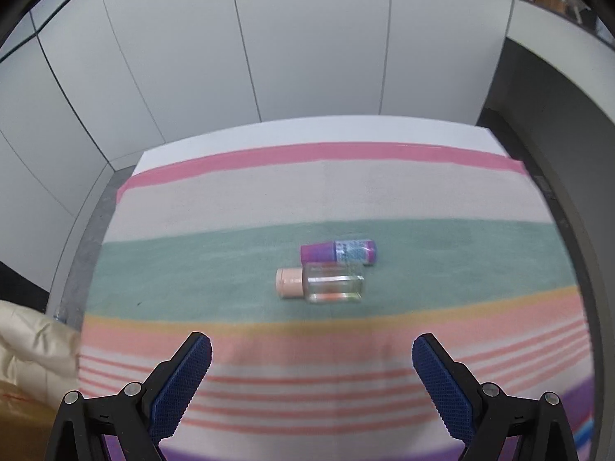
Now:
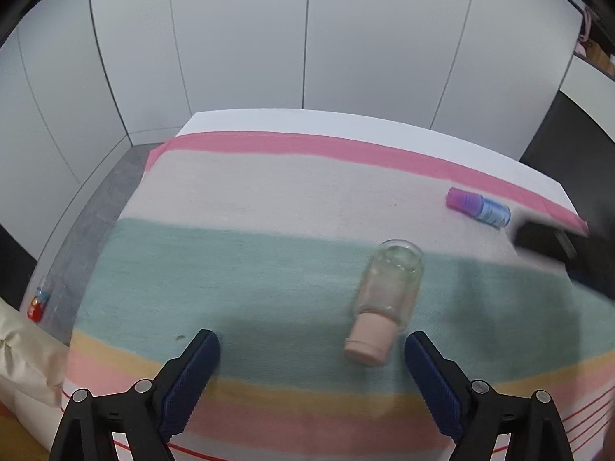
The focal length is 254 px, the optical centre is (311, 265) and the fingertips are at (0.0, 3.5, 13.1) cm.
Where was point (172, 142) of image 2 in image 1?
[130, 181]
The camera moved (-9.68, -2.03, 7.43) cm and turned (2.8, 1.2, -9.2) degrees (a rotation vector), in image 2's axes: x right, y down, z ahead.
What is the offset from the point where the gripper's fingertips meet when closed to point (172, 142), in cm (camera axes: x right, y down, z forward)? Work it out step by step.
Match in image 1: (130, 181)
Lens distortion: too large to triangulate
Depth ~ 19.9 cm
Right of the camera ~ -13.5 cm
Down from the camera ~ -12.0 cm
From the fingertips = (right, down, depth) - fingertips = (-13.5, -12.0, 19.9) - (0.0, 3.5, 13.1) = (-13.5, -15.5, 6.8) cm
Between the fingers? no
